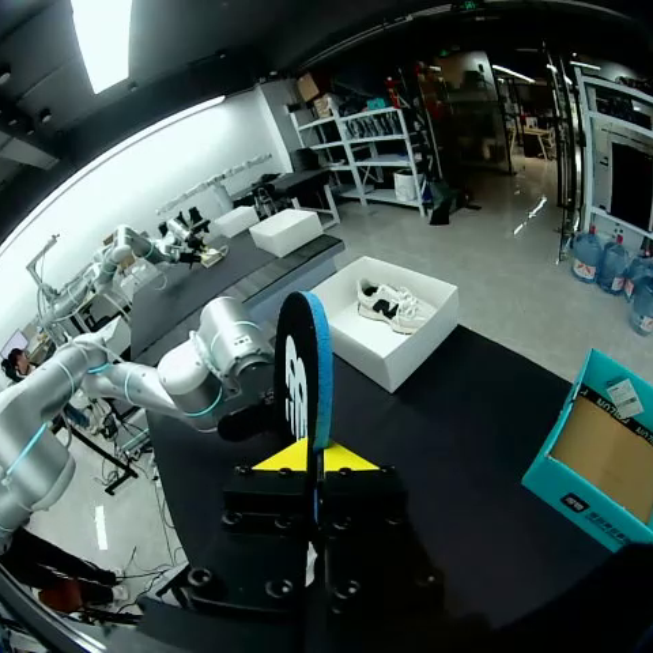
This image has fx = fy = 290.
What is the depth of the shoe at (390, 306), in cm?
91.0
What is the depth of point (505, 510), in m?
0.39
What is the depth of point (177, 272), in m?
2.03
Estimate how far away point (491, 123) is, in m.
3.34
